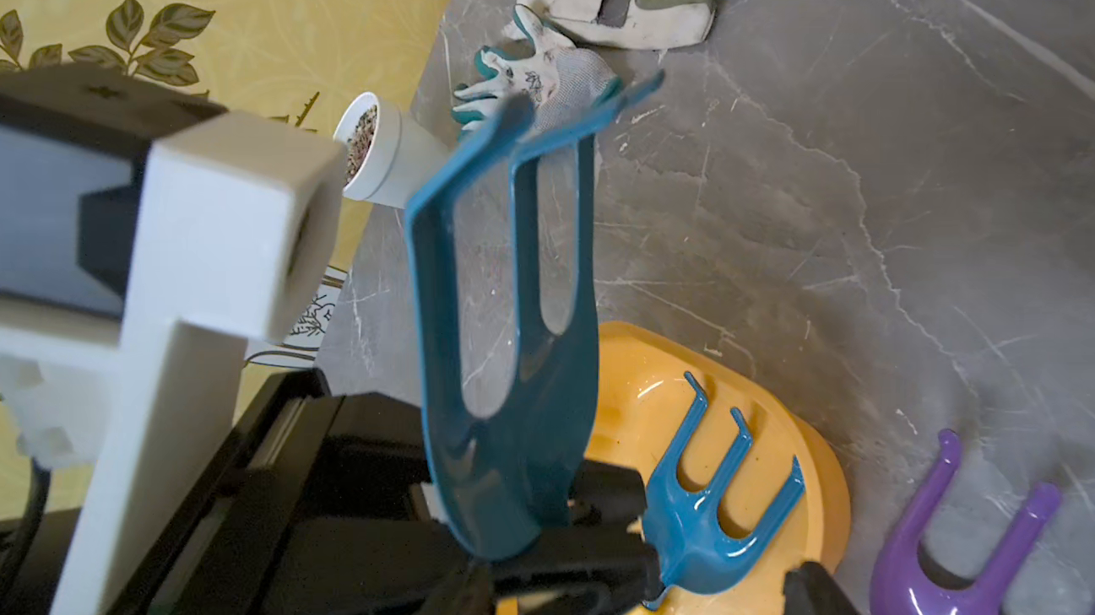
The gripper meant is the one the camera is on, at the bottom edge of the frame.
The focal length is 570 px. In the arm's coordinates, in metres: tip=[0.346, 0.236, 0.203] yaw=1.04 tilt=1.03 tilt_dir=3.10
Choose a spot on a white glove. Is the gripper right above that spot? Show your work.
White glove: pixel (567, 79)
Where the gripper would land: (924, 552)
Error right in the picture ≈ -0.187 m
Error up in the picture ≈ 0.299 m
Picture right, in the arm's axes = (cos(yaw), sin(yaw)) = (cos(1.04), sin(1.04)) = (0.506, 0.862)
Picture up, in the arm's axes = (-sin(yaw), cos(yaw)) = (-0.862, 0.506)
Move = error right × picture right + error up × picture up = -0.187 × (0.506, 0.862) + 0.299 × (-0.862, 0.506) = (-0.352, -0.010) m
Goal = tip + move = (0.346, 0.236) + (-0.352, -0.010) = (-0.006, 0.226) m
Length of the move = √((-0.352)² + (-0.010)²) = 0.352 m
Lined up (within 0.02 m)? 0.352 ≥ 0.02, so no
